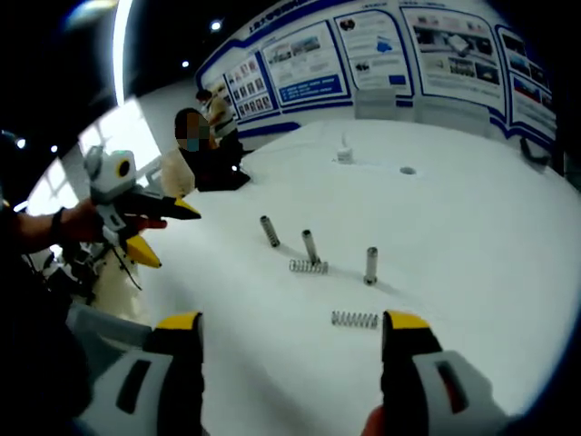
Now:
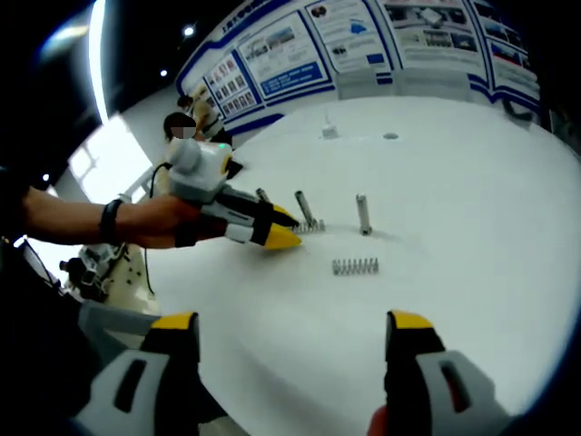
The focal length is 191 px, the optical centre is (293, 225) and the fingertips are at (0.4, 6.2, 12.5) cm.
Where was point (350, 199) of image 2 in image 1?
[360, 243]
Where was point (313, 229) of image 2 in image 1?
[316, 269]
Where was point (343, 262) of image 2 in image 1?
[342, 314]
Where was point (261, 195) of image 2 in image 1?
[266, 224]
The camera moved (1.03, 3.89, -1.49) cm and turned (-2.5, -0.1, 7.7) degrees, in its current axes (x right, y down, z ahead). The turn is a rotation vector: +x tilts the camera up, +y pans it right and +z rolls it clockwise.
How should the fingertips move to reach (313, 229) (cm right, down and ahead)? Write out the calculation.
Same point in image 1: (316, 269)
Lens distortion: small
With the camera's turn undone = (316, 269) rotated by (2.5, 0.1, -7.7) degrees = (321, 257)
Parallax in y = 257 − 229 = 28 px
Pixels from centre = 257 − 225 = 32 px
Depth = (focal length × move down − pixels from centre × move ahead) / parallax = (191 × 3.89 − 32 × (-1.49)) / 28 = (742.99 − (-47.68)) / 28 = 790.67 / 28 = 28.2 cm
Right of the camera = (x − centre x) × depth / focal length = (313 − 293) × 28.2 / 191 = 3.0 cm
Down from the camera = (y − centre y) × depth / focal length = (229 − 225) × 28.2 / 191 = 0.6 cm
From the fingertips = (right, down, depth) − fingertips = (3.0, 0.6, 28.2) − (0.4, 6.2, 12.5) = (2.6, -5.6, 15.7) cm
If I closed now, would that point be between the fingertips? no
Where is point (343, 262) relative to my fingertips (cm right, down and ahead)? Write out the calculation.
Same point in image 1: (342, 314)
Lens distortion: too large to triangulate
Depth by eye ≈ 20.8 cm
Right of the camera ≈ 5.7 cm
Down from the camera ≈ 4.3 cm
From the fingertips = (right, down, depth) − fingertips = (5.7, 4.3, 20.8) − (0.4, 6.2, 12.5) = (5.3, -1.9, 8.3) cm
If I closed now, would that point be between the fingertips? no
